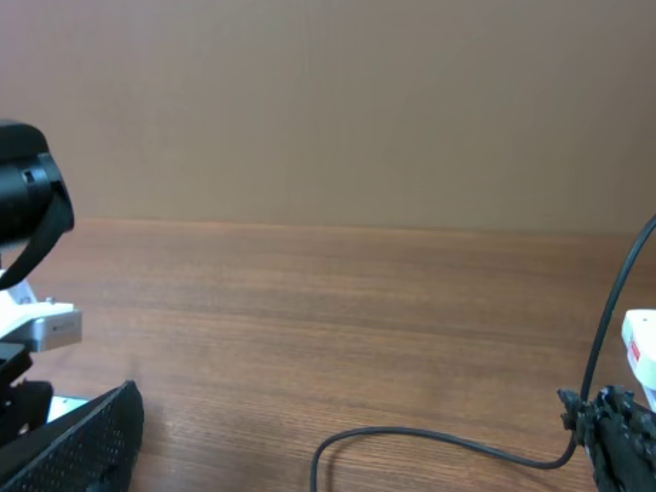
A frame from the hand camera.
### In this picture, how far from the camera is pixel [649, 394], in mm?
305

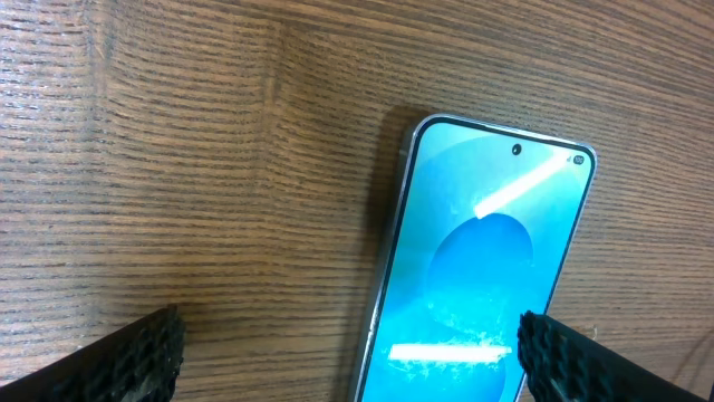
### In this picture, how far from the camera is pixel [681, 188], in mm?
157

